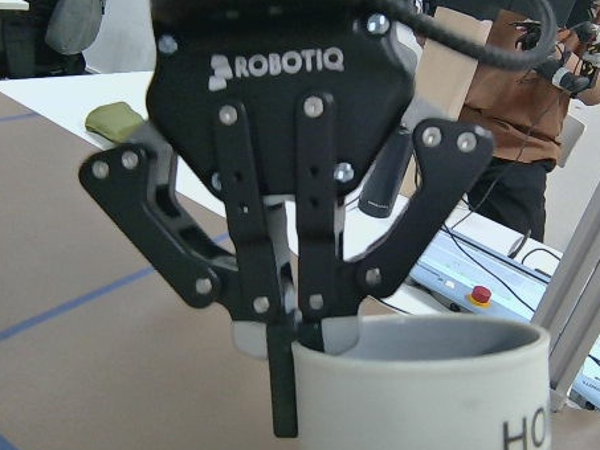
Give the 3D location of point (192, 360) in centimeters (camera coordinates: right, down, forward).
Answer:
(-9.6, 12.3, 56.7)

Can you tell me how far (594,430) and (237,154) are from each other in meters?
0.578

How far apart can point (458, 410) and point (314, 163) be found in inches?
3.05

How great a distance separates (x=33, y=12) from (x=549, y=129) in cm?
188.0

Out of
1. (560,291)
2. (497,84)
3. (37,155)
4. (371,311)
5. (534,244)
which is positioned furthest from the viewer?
(497,84)

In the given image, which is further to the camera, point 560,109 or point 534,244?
point 560,109

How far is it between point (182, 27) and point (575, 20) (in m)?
1.105

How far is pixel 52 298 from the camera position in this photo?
0.599 metres

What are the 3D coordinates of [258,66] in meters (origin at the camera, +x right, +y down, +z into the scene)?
(-0.012, -0.046, 0.178)

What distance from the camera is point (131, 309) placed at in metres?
0.612

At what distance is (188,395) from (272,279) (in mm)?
373

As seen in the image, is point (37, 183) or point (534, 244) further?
point (534, 244)

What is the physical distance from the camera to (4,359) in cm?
51.9

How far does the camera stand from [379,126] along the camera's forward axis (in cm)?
17.5

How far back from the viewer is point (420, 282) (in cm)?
96.3

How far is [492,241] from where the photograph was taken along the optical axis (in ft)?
3.957

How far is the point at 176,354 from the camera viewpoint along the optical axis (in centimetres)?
57.1

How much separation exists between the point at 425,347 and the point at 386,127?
78 mm

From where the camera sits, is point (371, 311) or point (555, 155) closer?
point (371, 311)

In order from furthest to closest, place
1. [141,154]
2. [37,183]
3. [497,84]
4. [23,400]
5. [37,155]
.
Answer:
[497,84], [37,155], [37,183], [23,400], [141,154]

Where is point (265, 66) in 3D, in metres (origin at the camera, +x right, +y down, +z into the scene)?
(-0.010, -0.046, 0.178)

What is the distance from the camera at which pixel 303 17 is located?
171mm

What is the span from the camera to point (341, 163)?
18.0 centimetres
